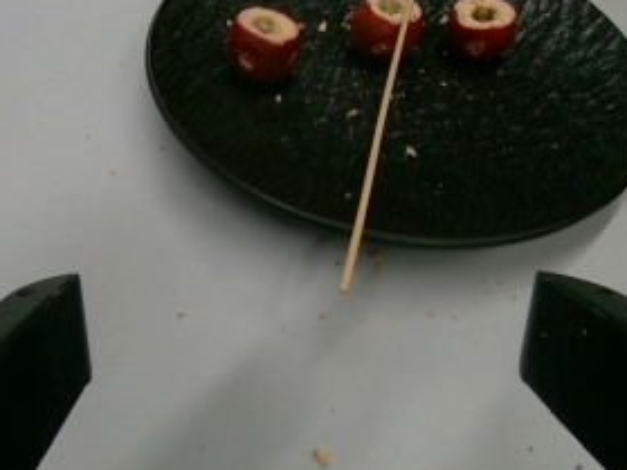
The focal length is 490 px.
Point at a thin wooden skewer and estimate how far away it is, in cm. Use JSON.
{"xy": [403, 23], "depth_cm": 20.4}
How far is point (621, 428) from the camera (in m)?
0.073
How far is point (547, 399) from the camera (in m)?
0.089
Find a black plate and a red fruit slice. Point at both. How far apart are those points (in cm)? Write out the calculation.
Black plate: pixel (526, 129), depth ≈ 19.7 cm
Red fruit slice: pixel (261, 41), depth ≈ 19.2 cm
Difference in the image plane ≈ 11.3 cm
Depth difference = 19.7 - 19.2 = 0.5 cm
Straight-line distance = √(difference in the image plane² + depth difference²) = √(11.3² + 0.5²) = 11.3 cm
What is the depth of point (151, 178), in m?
0.193
